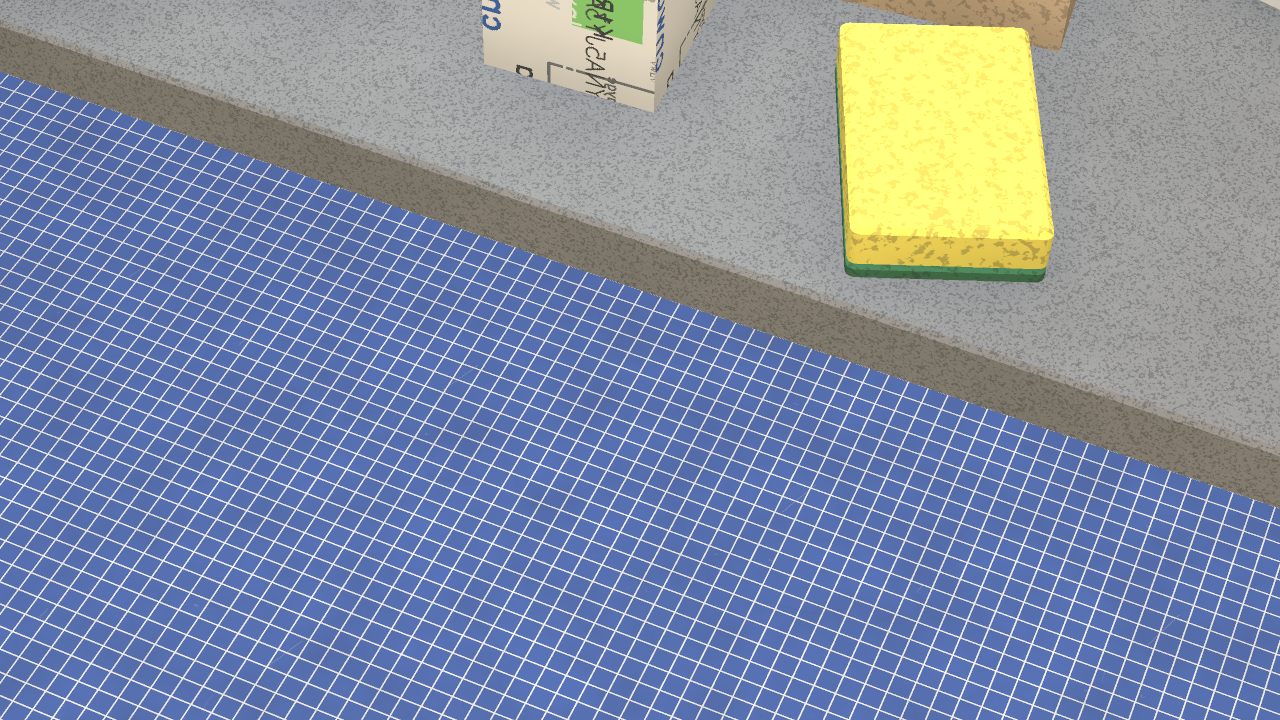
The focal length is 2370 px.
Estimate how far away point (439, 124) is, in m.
0.888
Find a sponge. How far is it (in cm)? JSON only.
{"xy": [941, 154], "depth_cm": 84.8}
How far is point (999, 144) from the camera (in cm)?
85.2
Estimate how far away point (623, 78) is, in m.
0.887
